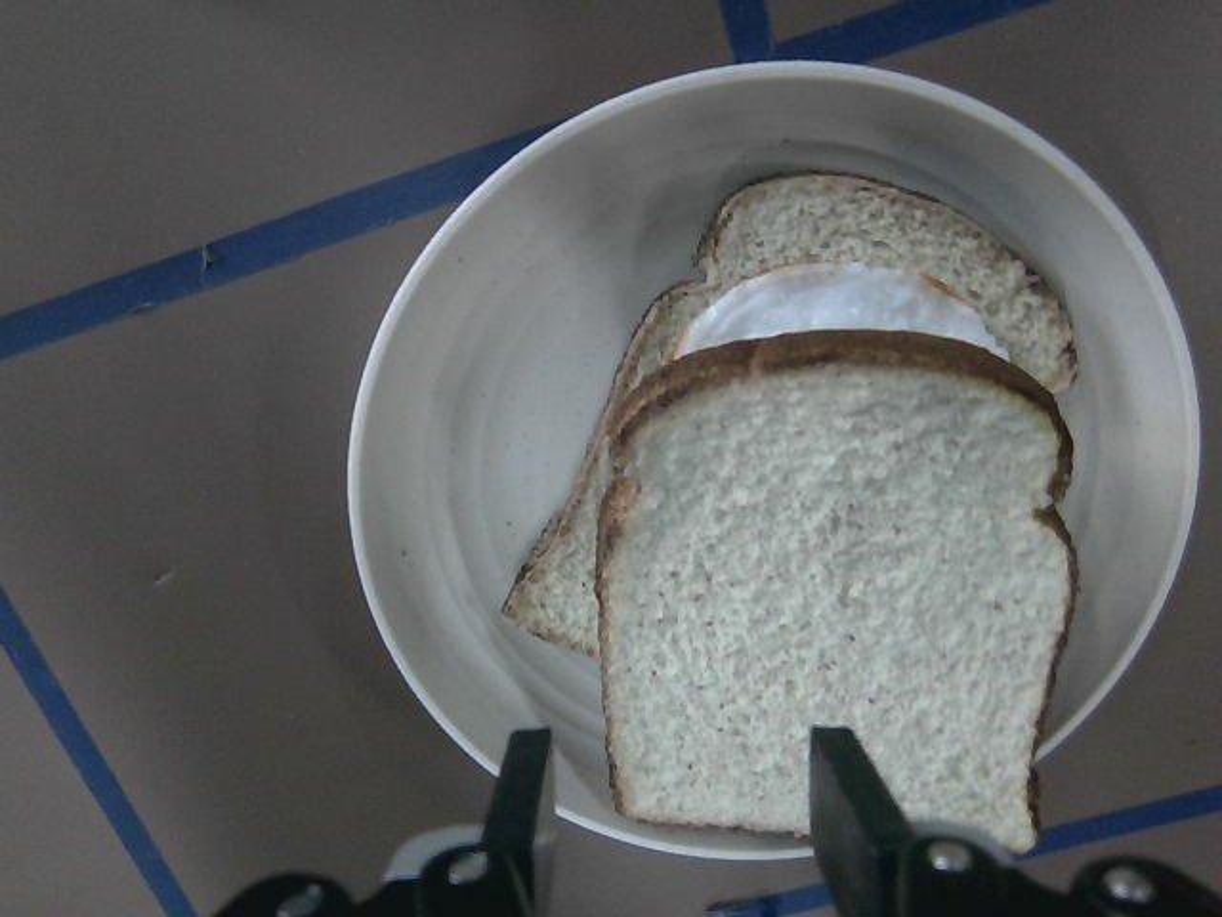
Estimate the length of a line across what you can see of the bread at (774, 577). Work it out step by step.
Actual span ~ 10.1 cm
Edge pixels: (599, 565), (1071, 598)
Apparent span = sqrt((1071 - 599)**2 + (598 - 565)**2) = 473 px
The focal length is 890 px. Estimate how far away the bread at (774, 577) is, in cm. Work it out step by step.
Depth = focal length * actual span / apparent span = 890 * 10.1 / 473 = 19.0 cm
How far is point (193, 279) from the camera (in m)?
0.22
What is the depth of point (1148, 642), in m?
0.25
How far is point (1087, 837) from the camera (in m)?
0.27
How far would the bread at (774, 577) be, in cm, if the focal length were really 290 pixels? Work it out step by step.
Depth = focal length * actual span / apparent span = 290 * 10.1 / 473 = 6.2 cm
